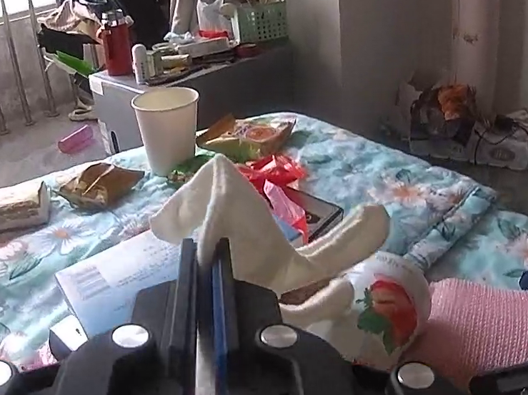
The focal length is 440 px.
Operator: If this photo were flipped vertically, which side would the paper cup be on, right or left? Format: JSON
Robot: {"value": "left"}
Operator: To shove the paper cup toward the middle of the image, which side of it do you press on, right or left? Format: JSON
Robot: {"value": "left"}
